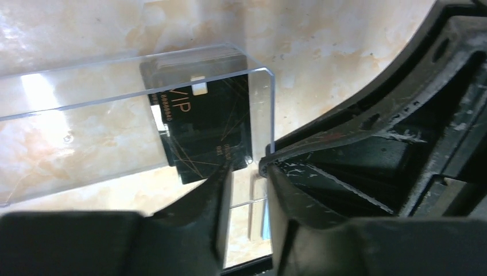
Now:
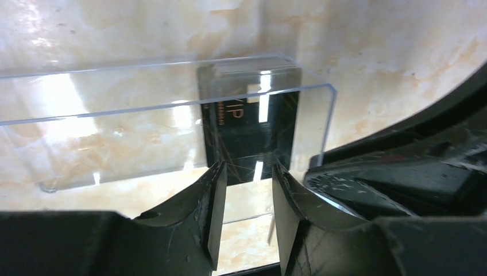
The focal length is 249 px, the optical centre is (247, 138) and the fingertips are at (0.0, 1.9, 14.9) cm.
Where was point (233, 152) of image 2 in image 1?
[187, 148]
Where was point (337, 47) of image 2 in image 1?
[287, 31]
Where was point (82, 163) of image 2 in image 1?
[34, 173]
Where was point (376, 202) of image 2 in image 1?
[328, 184]
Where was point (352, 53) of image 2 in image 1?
[304, 36]
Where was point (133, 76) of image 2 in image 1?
[74, 76]
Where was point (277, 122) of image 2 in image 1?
[229, 113]
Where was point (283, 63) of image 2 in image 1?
[228, 51]
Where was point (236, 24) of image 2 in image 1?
[175, 15]
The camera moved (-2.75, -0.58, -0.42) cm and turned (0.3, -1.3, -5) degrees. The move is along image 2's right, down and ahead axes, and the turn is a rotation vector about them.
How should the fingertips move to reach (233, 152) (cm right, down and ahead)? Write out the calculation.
Match in image 1: (187, 148)
Lens distortion: small
Corrected for the turn = (187, 148) rotated by (-0.3, 1.3, 5) degrees = (192, 144)
Parallax in x = 192 - 233 = -41 px
Pixels from centre = 192 - 247 = -55 px
Depth = (focal length × move right - pixels from centre × move ahead) / parallax = (249 × (-2.75) - (-55) × (-0.42)) / (-41) = (-684.75 - 23.1) / (-41) = -707.85 / (-41) = 17.3 cm
Right of the camera = (x - centre x) × depth / focal length = (233 - 247) × 17.3 / 249 = -1.0 cm
Down from the camera = (y - centre y) × depth / focal length = (152 - 138) × 17.3 / 249 = 1.0 cm
From the fingertips = (right, down, depth) - fingertips = (-1.0, 1.0, 17.3) - (0.0, 1.9, 14.9) = (-1.0, -0.9, 2.4) cm
Would closing now pinch that exact spot? no
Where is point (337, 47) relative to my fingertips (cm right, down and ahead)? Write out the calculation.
Match in image 1: (287, 31)
Lens distortion: small
Corrected for the turn = (287, 31) rotated by (-0.3, 1.3, 5) degrees = (302, 36)
Parallax in x = 302 - 337 = -35 px
Pixels from centre = 302 - 247 = 55 px
Depth = (focal length × move right - pixels from centre × move ahead) / parallax = (249 × (-2.75) - 55 × (-0.42)) / (-35) = (-684.75 - (-23.1)) / (-35) = -661.65 / (-35) = 18.9 cm
Right of the camera = (x - centre x) × depth / focal length = (337 - 247) × 18.9 / 249 = 6.8 cm
Down from the camera = (y - centre y) × depth / focal length = (47 - 138) × 18.9 / 249 = -6.9 cm
From the fingertips = (right, down, depth) - fingertips = (6.8, -6.9, 18.9) - (0.0, 1.9, 14.9) = (6.8, -8.8, 4.0) cm
Would closing now pinch that exact spot? no
